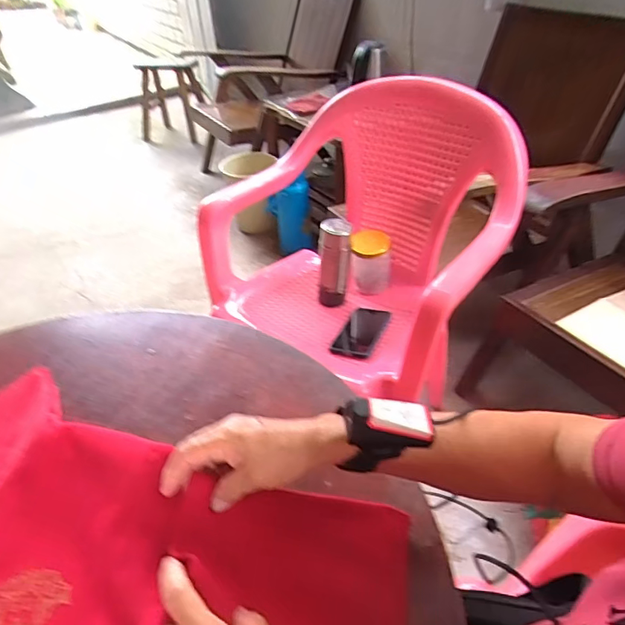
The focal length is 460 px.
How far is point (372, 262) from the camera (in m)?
0.941
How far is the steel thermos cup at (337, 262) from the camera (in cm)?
91.9
